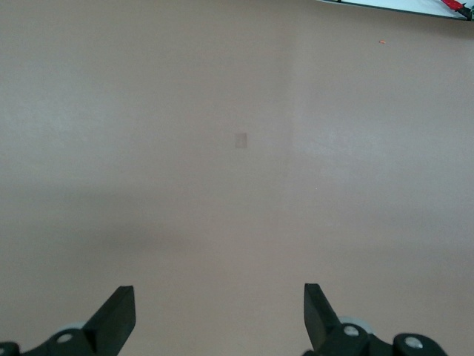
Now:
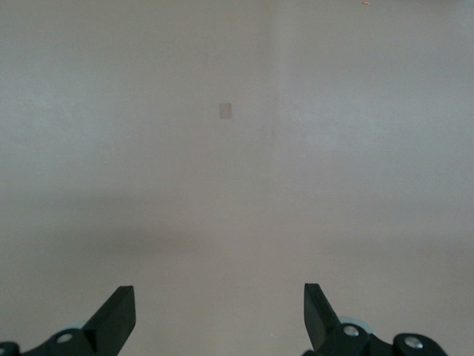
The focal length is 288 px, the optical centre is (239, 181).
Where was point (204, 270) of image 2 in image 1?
[211, 298]
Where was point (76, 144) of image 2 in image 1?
[90, 167]
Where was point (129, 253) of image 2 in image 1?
[137, 278]
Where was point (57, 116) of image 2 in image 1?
[73, 138]
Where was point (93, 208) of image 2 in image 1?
[103, 231]
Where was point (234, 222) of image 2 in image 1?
[243, 251]
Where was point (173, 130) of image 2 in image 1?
[188, 157]
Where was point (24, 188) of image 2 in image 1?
[36, 208]
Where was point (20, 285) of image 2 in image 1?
[24, 306]
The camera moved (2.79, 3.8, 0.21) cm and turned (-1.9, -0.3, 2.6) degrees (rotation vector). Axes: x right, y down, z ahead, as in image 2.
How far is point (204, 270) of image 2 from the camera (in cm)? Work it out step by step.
In image 1: (211, 298)
Lens distortion: small
Corrected for the turn = (211, 298) rotated by (1.9, 0.3, -2.6) degrees = (218, 288)
Disparity in y = 288 - 270 = 18 px
Pixels from centre = 288 - 181 = 107 px
Depth = (focal length * move down - pixels from centre * move ahead) / disparity = (288 * 3.8 - 107 * 0.21) / 18 = (1094.4 - 22.47) / 18 = 1071.93 / 18 = 59.6 cm
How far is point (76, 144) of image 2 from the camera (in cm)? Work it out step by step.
In image 1: (90, 167)
Lens distortion: small
Corrected for the turn = (90, 167) rotated by (1.9, 0.3, -2.6) degrees = (91, 164)
Disparity in y = 164 - 144 = 20 px
Pixels from centre = 164 - 181 = -17 px
Depth = (focal length * move down - pixels from centre * move ahead) / disparity = (288 * 3.8 - (-17) * 0.21) / 20 = (1094.4 - (-3.57)) / 20 = 1097.97 / 20 = 54.9 cm
